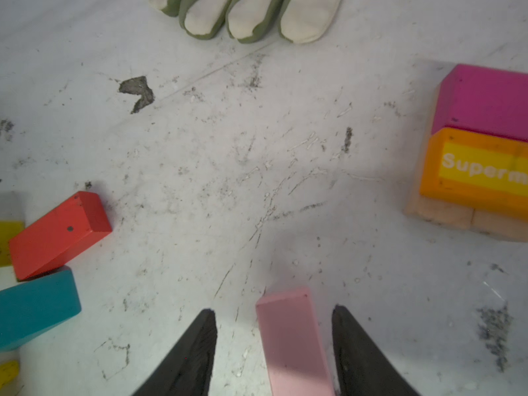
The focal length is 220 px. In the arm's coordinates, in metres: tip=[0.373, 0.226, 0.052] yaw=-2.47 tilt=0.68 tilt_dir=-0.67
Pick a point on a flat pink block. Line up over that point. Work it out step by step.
Flat pink block: pixel (292, 342)
Spot straight below the gripper: (275, 304)
Offset right in the image ≈ 0.009 m
Offset up in the image ≈ -0.016 m
Image right, in the arm's axes = (cos(yaw), sin(yaw)) = (cos(-2.47), sin(-2.47)) = (-0.783, -0.622)
Image up, in the arm's axes = (-sin(yaw), cos(yaw)) = (0.622, -0.783)
Move = offset right × image right + offset up × image up = 0.009 × (-0.783, -0.622) + (-0.016) × (0.622, -0.783) = (-0.017, 0.007) m
Goal = tip + move = (0.373, 0.226) + (-0.017, 0.007) = (0.356, 0.233) m
Distance to move = √((-0.017)² + 0.007²) = 0.018 m
Lined up already (within 0.02 m)? 0.018 < 0.02, so yes
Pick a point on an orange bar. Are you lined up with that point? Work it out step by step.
Orange bar: pixel (506, 178)
Spot straight below the gripper: (275, 304)
Offset right in the image ≈ 0.101 m
Offset up in the image ≈ 0.054 m
Image right, in the arm's axes = (cos(yaw), sin(yaw)) = (cos(-2.47), sin(-2.47)) = (-0.783, -0.622)
Image up, in the arm's axes = (-sin(yaw), cos(yaw)) = (0.622, -0.783)
Move = offset right × image right + offset up × image up = 0.101 × (-0.783, -0.622) + 0.054 × (0.622, -0.783) = (-0.045, -0.105) m
Goal = tip + move = (0.373, 0.226) + (-0.045, -0.105) = (0.328, 0.121) m
Distance to move = √((-0.045)² + (-0.105)²) = 0.114 m
Lined up (within 0.02 m)? 0.114 ≥ 0.02, so no
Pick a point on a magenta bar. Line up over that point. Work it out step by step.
Magenta bar: pixel (513, 106)
Spot straight below the gripper: (275, 304)
Offset right in the image ≈ 0.109 m
Offset up in the image ≈ 0.084 m
Image right, in the arm's axes = (cos(yaw), sin(yaw)) = (cos(-2.47), sin(-2.47)) = (-0.783, -0.622)
Image up, in the arm's axes = (-sin(yaw), cos(yaw)) = (0.622, -0.783)
Move = offset right × image right + offset up × image up = 0.109 × (-0.783, -0.622) + 0.084 × (0.622, -0.783) = (-0.033, -0.134) m
Goal = tip + move = (0.373, 0.226) + (-0.033, -0.134) = (0.340, 0.092) m
Distance to move = √((-0.033)² + (-0.134)²) = 0.138 m
Lined up already (within 0.02 m)? 0.138 ≥ 0.02, so no
